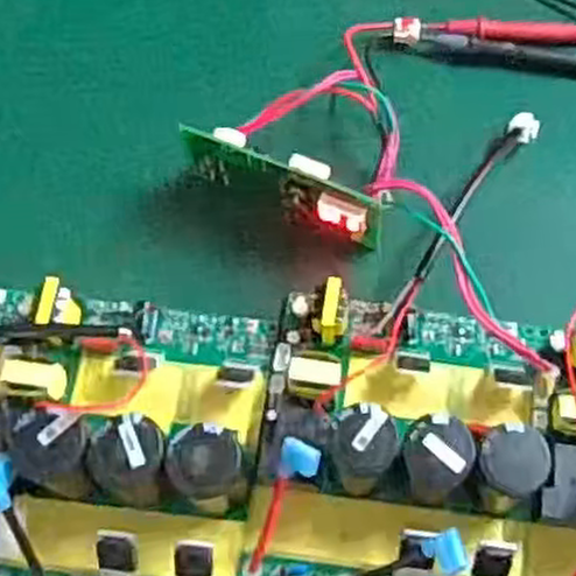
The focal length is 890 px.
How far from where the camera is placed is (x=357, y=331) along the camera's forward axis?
1.411 feet

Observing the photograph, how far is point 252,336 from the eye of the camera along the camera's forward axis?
1.425ft

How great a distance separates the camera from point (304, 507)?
40.5 cm

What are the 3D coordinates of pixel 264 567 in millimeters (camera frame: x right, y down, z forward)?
(-9, 119, 395)

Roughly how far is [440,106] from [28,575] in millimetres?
309

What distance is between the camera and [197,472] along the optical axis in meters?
0.363

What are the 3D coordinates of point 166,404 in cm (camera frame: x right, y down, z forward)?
(-5.5, 5.3, 42.4)

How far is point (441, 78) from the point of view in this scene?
1.617 ft

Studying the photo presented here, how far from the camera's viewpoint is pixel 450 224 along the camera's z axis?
0.399m

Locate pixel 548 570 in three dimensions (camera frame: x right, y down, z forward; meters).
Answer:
(0.114, 0.123, 0.386)

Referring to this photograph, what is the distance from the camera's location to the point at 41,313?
16.12 inches

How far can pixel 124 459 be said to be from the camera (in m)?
0.363

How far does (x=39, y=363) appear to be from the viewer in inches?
16.48
